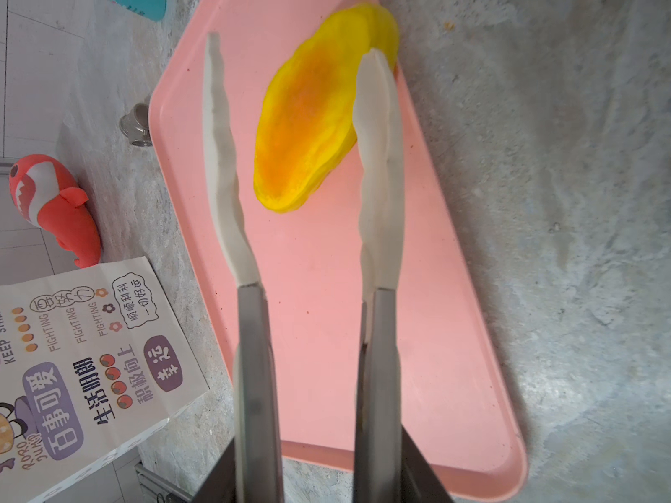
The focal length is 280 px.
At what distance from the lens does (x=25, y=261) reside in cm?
61.0

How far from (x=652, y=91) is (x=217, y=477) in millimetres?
196

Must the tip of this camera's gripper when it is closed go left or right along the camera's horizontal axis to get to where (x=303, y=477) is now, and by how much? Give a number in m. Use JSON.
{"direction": "left", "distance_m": 0.027}

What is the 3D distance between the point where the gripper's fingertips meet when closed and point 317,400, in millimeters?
167

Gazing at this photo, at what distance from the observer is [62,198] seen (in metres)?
0.485

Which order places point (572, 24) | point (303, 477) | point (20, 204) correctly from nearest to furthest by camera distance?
1. point (572, 24)
2. point (303, 477)
3. point (20, 204)

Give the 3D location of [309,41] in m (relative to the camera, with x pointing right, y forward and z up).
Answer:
(-0.014, 0.149, 0.098)

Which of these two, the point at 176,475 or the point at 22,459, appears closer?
the point at 22,459

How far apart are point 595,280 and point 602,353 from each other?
0.032 metres

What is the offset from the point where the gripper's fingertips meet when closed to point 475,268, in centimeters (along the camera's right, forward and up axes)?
(8.4, 7.1, 4.7)

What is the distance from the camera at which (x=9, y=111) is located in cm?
51.3

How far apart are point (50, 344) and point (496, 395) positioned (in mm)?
420

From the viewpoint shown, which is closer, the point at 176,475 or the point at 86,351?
the point at 86,351

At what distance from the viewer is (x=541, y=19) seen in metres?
0.136

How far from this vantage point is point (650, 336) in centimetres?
12.7

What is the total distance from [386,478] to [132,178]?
0.474 meters

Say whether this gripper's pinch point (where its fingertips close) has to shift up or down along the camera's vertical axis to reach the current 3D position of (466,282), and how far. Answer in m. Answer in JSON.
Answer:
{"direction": "up", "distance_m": 0.041}

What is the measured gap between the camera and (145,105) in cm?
32.4

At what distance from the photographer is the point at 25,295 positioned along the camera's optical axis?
29.6 centimetres

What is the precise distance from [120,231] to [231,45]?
0.369 metres

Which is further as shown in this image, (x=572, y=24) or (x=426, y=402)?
(x=426, y=402)

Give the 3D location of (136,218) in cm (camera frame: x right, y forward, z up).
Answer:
(-30.0, 41.3, 4.5)

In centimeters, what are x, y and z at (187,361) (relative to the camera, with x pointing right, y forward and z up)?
(-20.3, 36.7, -14.1)

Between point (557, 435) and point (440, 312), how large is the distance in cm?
8.1

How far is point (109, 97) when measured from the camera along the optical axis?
1.308 feet

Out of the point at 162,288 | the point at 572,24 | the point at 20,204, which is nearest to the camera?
the point at 572,24

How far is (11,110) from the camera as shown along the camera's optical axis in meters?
0.515
